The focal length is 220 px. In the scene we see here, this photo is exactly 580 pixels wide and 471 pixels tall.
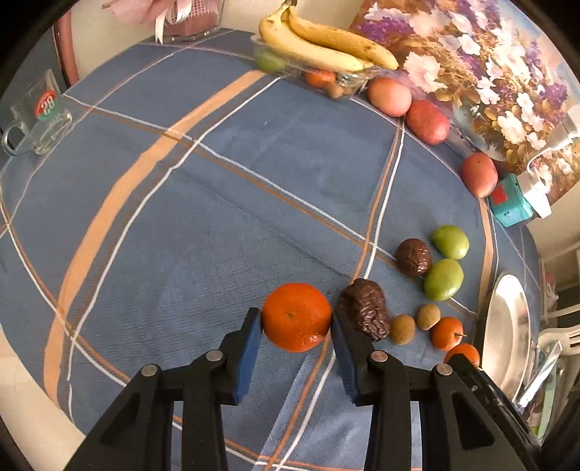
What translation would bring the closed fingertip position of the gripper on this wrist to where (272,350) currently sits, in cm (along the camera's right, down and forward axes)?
(-1.5, 3.5, 2.1)

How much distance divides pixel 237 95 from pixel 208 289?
233 mm

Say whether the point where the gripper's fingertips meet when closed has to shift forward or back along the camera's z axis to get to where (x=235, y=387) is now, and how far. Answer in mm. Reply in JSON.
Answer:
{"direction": "back", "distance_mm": 69}

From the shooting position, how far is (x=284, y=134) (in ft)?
0.701

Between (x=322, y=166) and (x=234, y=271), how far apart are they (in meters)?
0.135

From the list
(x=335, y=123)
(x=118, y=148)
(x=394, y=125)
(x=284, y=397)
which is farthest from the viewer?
(x=394, y=125)

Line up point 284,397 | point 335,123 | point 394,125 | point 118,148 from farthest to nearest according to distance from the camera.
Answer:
1. point 394,125
2. point 335,123
3. point 118,148
4. point 284,397

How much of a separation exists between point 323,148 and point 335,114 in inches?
2.94

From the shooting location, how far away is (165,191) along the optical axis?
165 mm

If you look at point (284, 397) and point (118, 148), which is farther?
point (118, 148)

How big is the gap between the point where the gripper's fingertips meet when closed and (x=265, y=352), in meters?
0.046

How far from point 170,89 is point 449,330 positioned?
17.09 inches

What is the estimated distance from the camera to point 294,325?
106 millimetres

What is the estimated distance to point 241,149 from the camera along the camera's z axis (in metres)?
0.195

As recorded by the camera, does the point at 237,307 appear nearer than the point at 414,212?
Yes

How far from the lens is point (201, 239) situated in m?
0.162

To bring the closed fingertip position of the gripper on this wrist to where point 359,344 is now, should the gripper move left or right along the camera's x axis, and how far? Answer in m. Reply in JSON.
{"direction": "right", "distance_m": 0.027}

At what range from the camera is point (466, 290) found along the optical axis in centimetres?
21.8

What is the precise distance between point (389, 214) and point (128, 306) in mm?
254

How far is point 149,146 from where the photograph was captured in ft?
0.566

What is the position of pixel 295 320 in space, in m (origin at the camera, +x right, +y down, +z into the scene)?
(0.001, 0.032, 0.106)

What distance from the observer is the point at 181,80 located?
0.211 m

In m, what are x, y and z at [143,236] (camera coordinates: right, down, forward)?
(-0.121, -0.015, 0.150)

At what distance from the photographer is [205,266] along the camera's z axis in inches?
6.20

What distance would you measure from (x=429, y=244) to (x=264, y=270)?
184 mm

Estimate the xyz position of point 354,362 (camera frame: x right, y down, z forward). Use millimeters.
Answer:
(22, 39, 71)

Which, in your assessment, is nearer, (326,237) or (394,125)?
(326,237)
